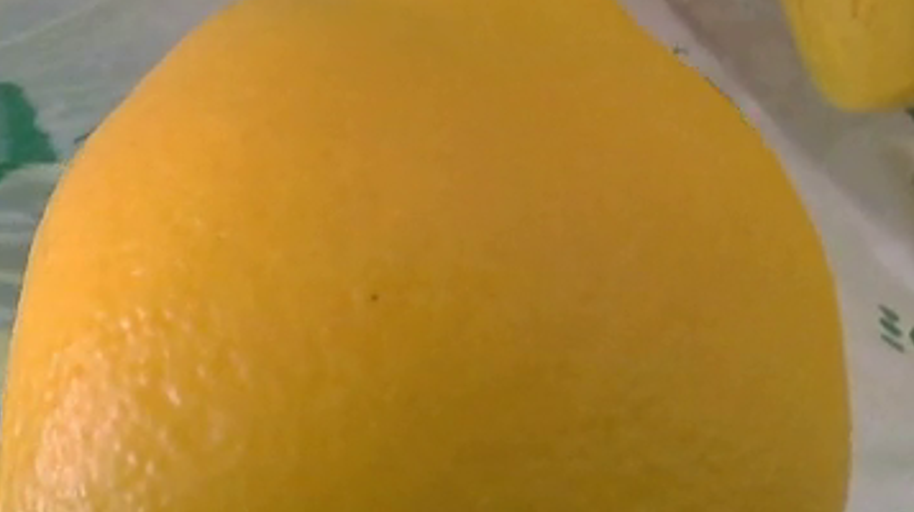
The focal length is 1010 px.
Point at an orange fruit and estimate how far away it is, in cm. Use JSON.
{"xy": [426, 433], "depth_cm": 6.5}
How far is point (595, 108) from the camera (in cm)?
7.3
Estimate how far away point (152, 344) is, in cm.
6.5
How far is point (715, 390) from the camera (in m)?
0.069
